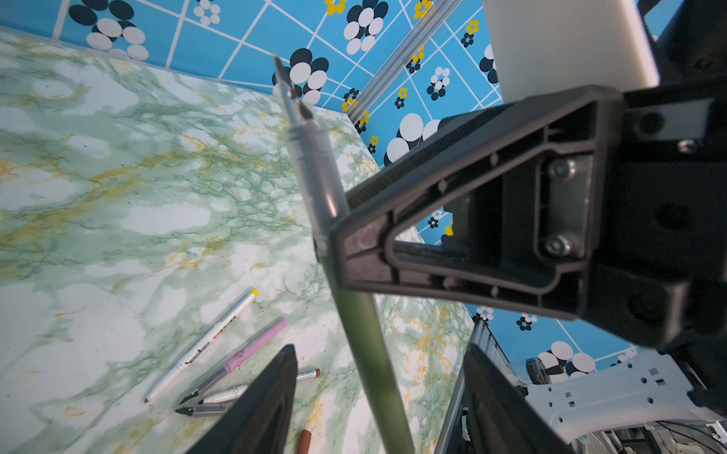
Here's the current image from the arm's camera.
Could you estimate how far point (333, 115) is from the camera? Answer: Approximately 75.1 cm.
How far is point (153, 157) located from point (449, 342)? Answer: I'd say 62.5 cm.
Point (531, 41) from point (203, 22), distance? Answer: 52.7 cm or so.
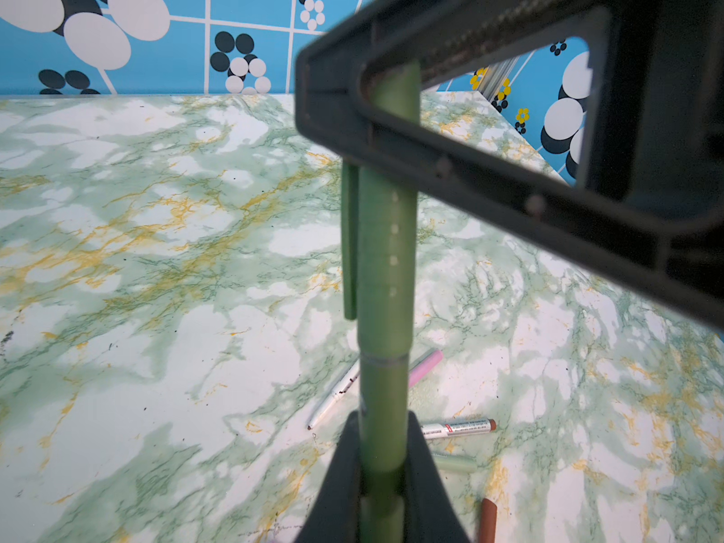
Could you estimate how far point (147, 355) is from the camera? Answer: Approximately 24.2 cm.
How far is point (397, 508) located from point (477, 502)? Answer: I'd say 23.8 cm.
Point (588, 314) from point (631, 378), distance? Answer: 8.2 cm or so.
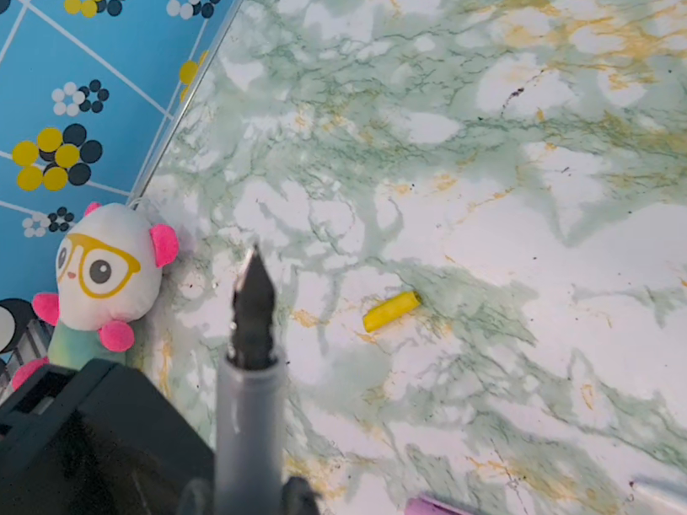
Could you estimate how far point (34, 239) is from the camera? Answer: Approximately 59.2 cm.
How far is point (438, 477) located from point (566, 19)? Answer: I'd say 27.8 cm.
Point (531, 36) from point (487, 225), distance? Answer: 12.3 cm or so.
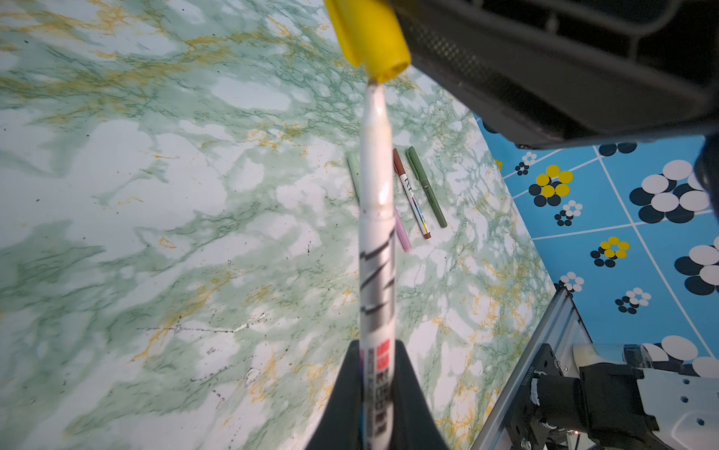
Could you estimate how far point (518, 286) is from the camera? Answer: Approximately 49.6 cm.
How far is point (242, 340) located from point (420, 408)? Answer: I'd say 19.0 cm.
Point (145, 437) from point (518, 286), distance? Answer: 54.8 cm or so.
